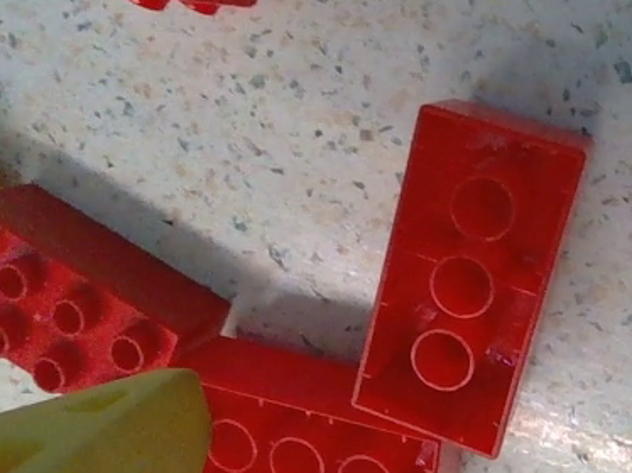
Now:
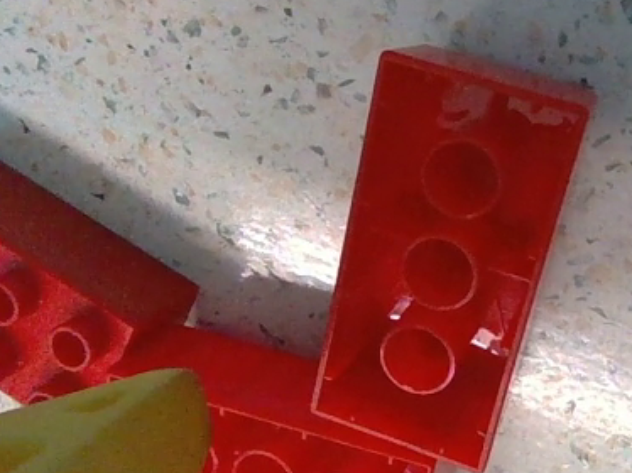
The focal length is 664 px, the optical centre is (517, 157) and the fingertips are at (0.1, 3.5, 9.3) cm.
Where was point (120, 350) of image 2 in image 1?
[168, 356]
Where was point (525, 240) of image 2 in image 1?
[533, 259]
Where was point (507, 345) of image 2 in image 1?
[518, 347]
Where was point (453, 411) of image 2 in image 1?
[472, 407]
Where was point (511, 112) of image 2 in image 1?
[524, 154]
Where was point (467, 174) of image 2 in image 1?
[487, 205]
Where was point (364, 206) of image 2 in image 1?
[401, 230]
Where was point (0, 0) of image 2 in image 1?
[97, 57]
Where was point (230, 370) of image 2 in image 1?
[273, 372]
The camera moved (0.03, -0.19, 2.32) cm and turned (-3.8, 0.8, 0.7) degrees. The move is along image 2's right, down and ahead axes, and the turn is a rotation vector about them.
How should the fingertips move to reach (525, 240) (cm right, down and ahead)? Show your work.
Match in image 1: (533, 259)
Lens distortion: small
With the camera's turn undone = (533, 259) rotated by (3.8, -0.8, -0.7) degrees = (525, 214)
Shift in y = 214 - 240 = -26 px
Pixels from centre = 214 - 157 = 57 px
Depth = (focal length · move down - pixels from centre · move ahead) / shift = (664 · (-0.19) - 57 · 2.32) / (-26) = (-126.16 - 132.24) / (-26) = -258.4 / (-26) = 9.9 cm
Right of the camera = (x - centre x) · depth / focal length = (525 - 517) · 9.9 / 664 = 0.1 cm
Down from the camera = (y - centre y) · depth / focal length = (240 - 157) · 9.9 / 664 = 1.2 cm
From the fingertips = (right, down, depth) - fingertips = (0.1, 1.2, 9.9) - (0.1, 3.5, 9.3) = (0.0, -2.3, 0.6) cm
If I closed now, would that point be between the fingertips? no
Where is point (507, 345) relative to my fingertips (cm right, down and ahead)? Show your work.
Match in image 1: (518, 347)
Lens distortion: small
With the camera's turn undone = (518, 347) rotated by (3.8, -0.8, -0.7) degrees = (511, 300)
Shift in y = 300 - 345 = -45 px
Pixels from centre = 300 - 157 = 143 px
Depth = (focal length · move down - pixels from centre · move ahead) / shift = (664 · (-0.19) - 143 · 2.32) / (-45) = (-126.16 - 331.76) / (-45) = -457.92 / (-45) = 10.2 cm
Right of the camera = (x - centre x) · depth / focal length = (507 - 517) · 10.2 / 664 = -0.2 cm
Down from the camera = (y - centre y) · depth / focal length = (345 - 157) · 10.2 / 664 = 2.9 cm
From the fingertips = (right, down, depth) - fingertips = (-0.2, 2.9, 10.2) - (0.1, 3.5, 9.3) = (-0.3, -0.6, 0.9) cm
If I closed now, would that point be between the fingertips? maybe
